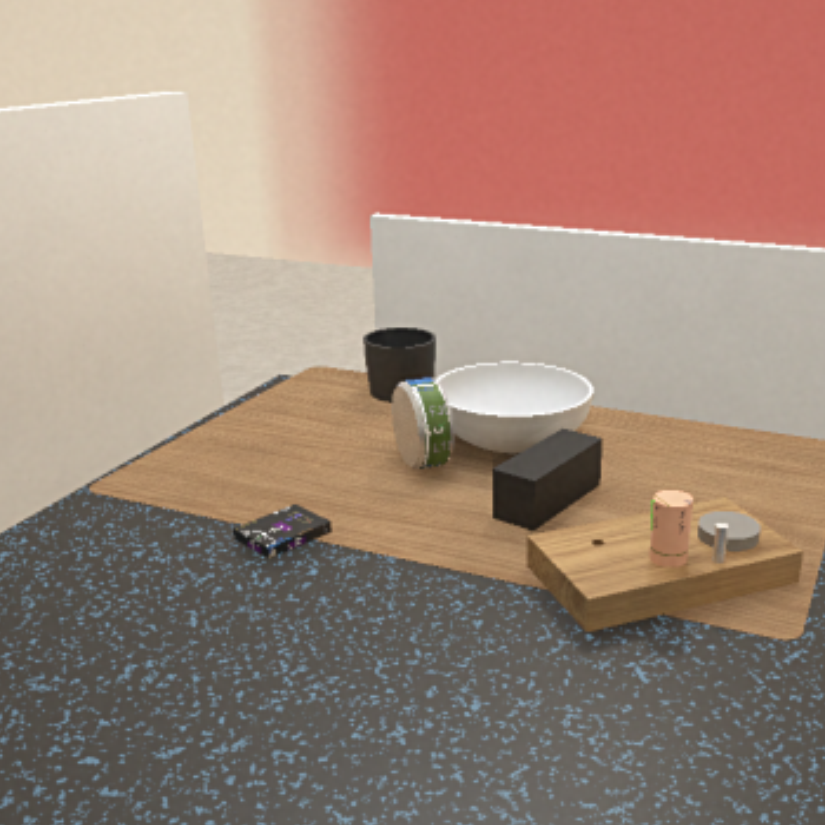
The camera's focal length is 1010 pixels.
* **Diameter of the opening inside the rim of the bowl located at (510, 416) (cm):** 15.6
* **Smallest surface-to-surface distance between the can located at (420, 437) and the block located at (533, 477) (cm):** 7.9
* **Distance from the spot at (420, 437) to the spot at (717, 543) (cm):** 31.0
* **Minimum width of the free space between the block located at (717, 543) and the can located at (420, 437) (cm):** 18.1
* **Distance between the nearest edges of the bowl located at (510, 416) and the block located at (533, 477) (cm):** 1.3
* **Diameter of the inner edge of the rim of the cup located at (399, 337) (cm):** 7.6
